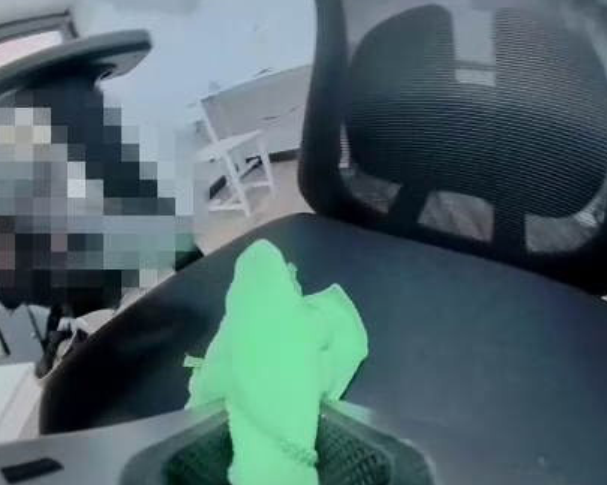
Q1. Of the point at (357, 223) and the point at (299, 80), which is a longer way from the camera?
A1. point at (299, 80)

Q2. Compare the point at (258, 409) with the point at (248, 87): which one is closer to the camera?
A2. point at (258, 409)

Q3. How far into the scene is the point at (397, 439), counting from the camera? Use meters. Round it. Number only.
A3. 0.05

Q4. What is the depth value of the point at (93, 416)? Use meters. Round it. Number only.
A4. 0.11

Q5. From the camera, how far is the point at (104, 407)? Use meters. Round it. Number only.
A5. 0.12

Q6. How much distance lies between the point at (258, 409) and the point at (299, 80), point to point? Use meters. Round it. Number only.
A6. 2.02

